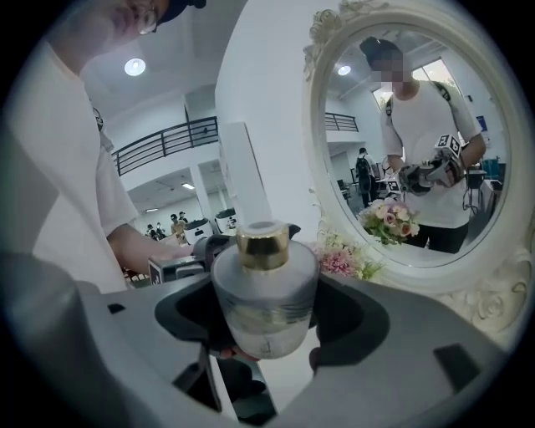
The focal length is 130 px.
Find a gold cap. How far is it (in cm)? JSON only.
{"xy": [262, 241], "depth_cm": 5.9}
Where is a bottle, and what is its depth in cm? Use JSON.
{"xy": [264, 278], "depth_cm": 6.2}
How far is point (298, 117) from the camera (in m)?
0.378
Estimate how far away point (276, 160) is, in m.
0.685
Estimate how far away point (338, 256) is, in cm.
19.9
